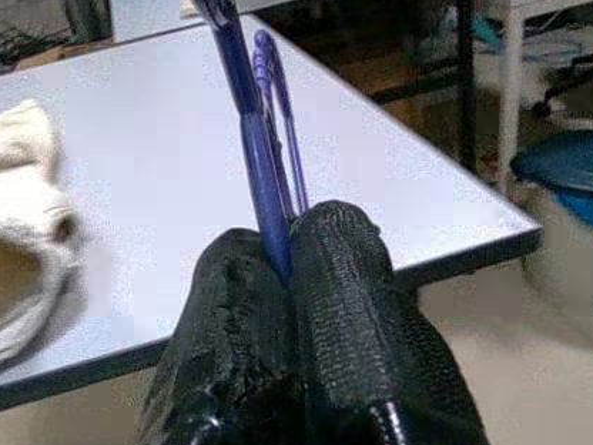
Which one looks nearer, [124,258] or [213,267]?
[213,267]

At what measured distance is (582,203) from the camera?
1060mm

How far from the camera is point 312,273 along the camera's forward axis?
0.253 ft

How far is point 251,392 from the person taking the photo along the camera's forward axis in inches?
2.30

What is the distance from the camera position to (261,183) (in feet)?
0.308

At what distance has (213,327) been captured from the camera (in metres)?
0.065

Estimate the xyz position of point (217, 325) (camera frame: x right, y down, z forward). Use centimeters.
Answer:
(-0.9, 1.2, 6.5)

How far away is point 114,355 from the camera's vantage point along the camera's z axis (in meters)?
0.273

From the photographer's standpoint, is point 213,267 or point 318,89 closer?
point 213,267

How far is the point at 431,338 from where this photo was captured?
0.220 feet

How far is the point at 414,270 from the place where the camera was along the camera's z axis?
1.019 ft

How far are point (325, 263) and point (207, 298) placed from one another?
0.017m

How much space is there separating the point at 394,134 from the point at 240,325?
39.8 centimetres

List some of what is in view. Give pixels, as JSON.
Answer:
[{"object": "hanger", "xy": [221, 47]}]

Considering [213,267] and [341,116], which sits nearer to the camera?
[213,267]

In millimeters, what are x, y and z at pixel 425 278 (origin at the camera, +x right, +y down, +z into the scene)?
(67, 30, 313)

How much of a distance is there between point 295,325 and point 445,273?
252 mm

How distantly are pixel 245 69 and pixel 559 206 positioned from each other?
1.120 metres
